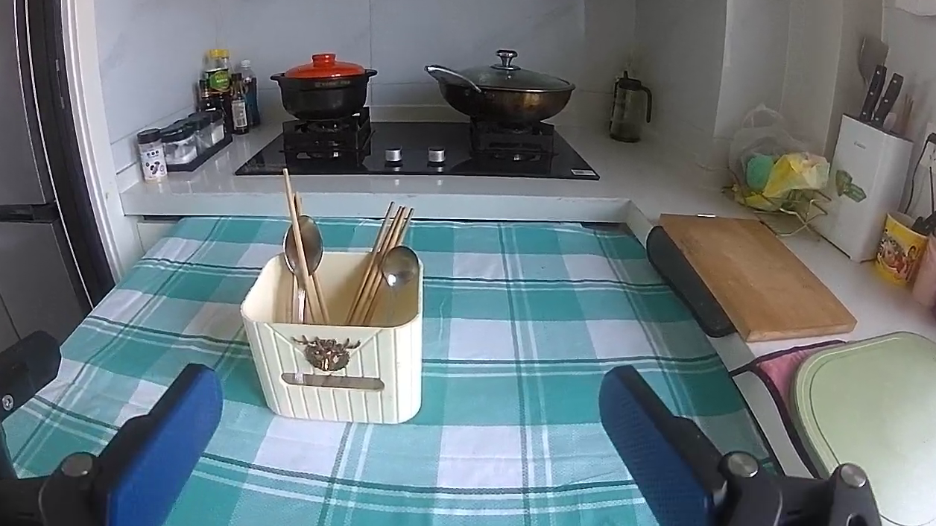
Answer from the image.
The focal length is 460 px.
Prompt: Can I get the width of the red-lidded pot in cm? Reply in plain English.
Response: The real width of the red-lidded pot is roughly 20.9 centimetres.

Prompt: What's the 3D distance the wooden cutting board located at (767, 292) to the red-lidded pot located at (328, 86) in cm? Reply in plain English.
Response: The Euclidean distance from the wooden cutting board located at (767, 292) to the red-lidded pot located at (328, 86) measures 91.0 centimetres.

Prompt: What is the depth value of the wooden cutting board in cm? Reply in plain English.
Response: From the look of it, the wooden cutting board is 45.4 centimetres from the camera.

